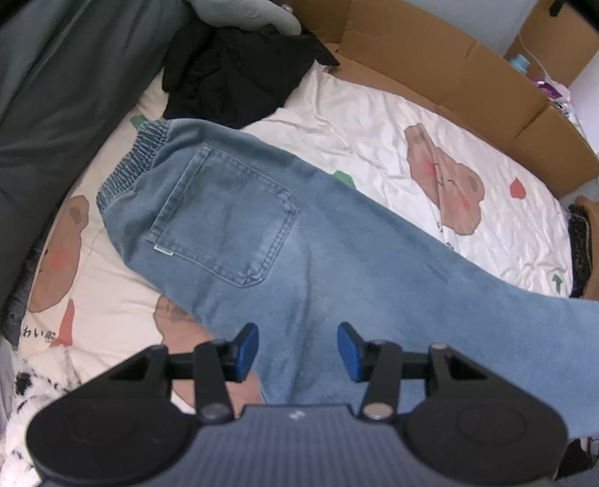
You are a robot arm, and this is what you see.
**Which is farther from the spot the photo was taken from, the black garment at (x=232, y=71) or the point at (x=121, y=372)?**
the black garment at (x=232, y=71)

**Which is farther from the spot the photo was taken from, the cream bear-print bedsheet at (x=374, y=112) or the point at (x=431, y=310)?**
the cream bear-print bedsheet at (x=374, y=112)

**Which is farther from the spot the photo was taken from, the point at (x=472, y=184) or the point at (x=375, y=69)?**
the point at (x=375, y=69)

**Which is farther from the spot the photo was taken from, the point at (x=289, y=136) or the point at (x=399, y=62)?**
the point at (x=399, y=62)

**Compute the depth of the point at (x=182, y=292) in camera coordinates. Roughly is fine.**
12 inches

